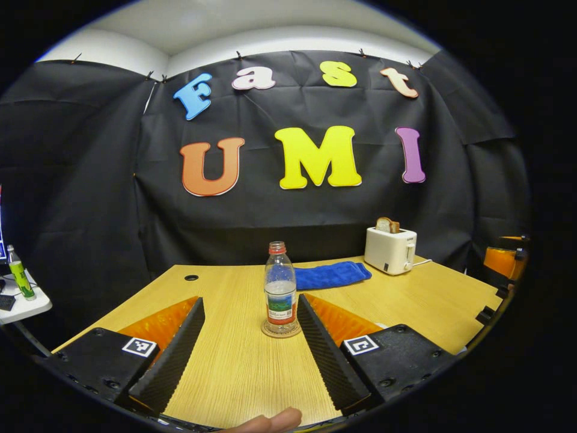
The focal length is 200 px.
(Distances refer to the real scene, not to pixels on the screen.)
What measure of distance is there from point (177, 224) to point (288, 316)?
633 millimetres

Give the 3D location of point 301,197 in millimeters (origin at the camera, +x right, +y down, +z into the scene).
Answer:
(52, -83, 735)

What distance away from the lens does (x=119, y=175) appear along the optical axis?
0.56m

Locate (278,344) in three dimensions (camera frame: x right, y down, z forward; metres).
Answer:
(-0.005, 0.269, 0.278)

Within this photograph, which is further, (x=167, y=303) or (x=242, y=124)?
(x=242, y=124)

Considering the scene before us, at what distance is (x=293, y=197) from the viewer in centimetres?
73.4

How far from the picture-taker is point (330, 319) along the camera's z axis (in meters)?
0.11

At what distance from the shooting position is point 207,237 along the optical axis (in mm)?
718

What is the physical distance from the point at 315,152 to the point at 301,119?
0.18 metres

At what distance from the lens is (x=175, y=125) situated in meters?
0.72

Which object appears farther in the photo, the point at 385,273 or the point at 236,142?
the point at 236,142

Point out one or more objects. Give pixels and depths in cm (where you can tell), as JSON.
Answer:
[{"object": "round coaster", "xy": [280, 330], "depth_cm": 30.9}, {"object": "green bottle", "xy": [20, 273]}]

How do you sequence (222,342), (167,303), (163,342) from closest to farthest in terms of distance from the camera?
(163,342), (222,342), (167,303)

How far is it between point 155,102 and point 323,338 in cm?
124.3

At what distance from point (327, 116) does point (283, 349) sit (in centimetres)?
92.3

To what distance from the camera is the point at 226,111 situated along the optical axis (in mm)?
738

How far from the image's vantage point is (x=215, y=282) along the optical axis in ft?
1.80

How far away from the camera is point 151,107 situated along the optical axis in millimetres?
672
